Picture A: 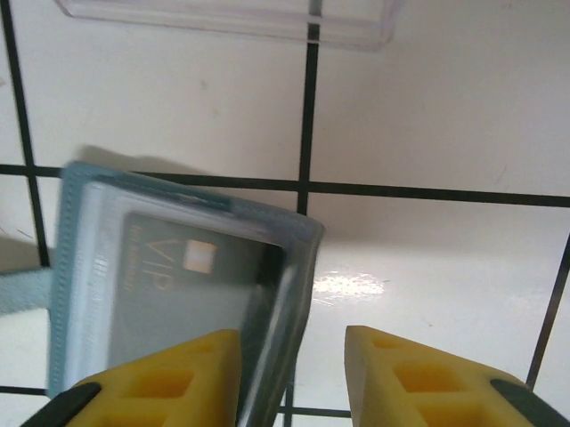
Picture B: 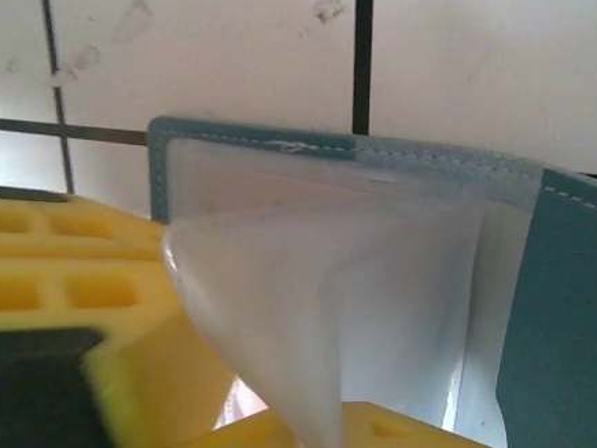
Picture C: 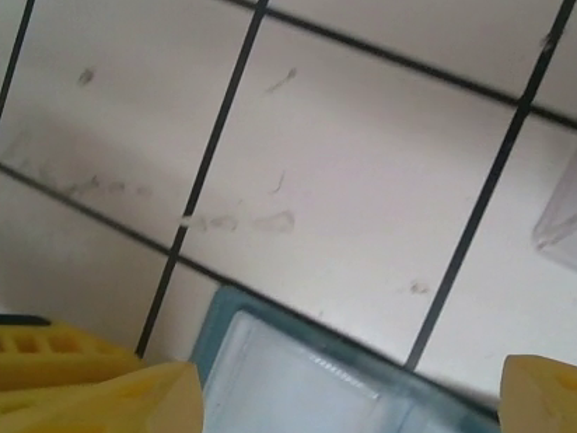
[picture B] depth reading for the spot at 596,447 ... 9.0cm
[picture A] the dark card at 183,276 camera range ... 12.2cm
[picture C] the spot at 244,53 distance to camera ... 20.5cm
